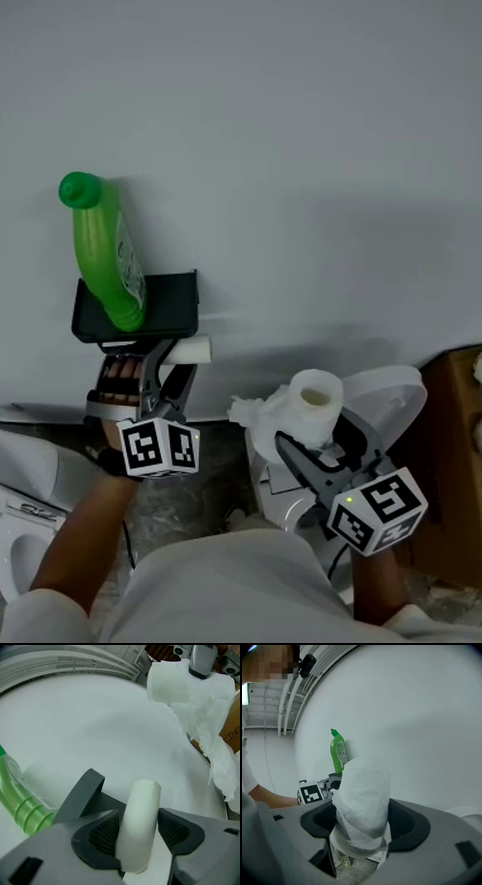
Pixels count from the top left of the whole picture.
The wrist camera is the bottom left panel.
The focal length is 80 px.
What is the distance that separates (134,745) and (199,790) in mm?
385

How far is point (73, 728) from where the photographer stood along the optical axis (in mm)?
230

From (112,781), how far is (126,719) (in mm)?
303

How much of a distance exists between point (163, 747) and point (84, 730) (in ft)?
1.023

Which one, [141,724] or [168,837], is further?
[141,724]

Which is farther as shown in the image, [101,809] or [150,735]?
[150,735]

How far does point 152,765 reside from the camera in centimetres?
24.5

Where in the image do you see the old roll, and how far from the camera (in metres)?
[139,816], 0.069 metres

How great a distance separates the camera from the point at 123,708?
40.3 cm

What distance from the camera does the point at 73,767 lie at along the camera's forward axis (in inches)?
6.86

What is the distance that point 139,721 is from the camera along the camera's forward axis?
14.92 inches

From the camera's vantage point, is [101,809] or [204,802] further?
[204,802]

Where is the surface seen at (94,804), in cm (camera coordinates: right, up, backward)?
(-5.1, -7.6, -14.8)

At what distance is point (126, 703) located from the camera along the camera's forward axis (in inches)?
18.32

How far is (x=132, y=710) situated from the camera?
42.6 cm

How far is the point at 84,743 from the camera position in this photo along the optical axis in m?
0.215

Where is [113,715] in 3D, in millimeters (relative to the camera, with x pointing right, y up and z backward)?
(-35, 222, -333)

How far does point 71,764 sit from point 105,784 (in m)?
0.089
